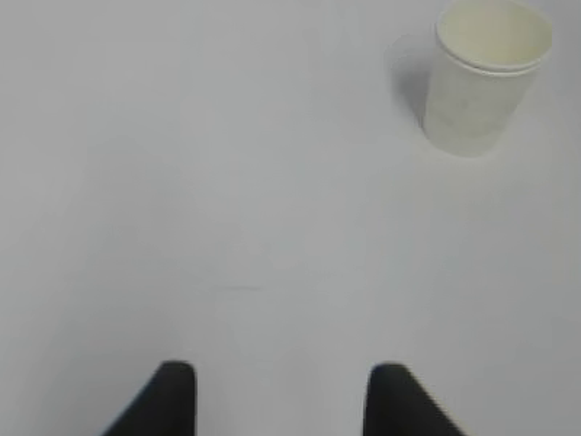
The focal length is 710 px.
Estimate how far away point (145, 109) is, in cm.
50.5
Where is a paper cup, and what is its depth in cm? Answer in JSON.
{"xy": [494, 39], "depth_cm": 46.8}
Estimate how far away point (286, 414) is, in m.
0.362
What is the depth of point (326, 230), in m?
0.439
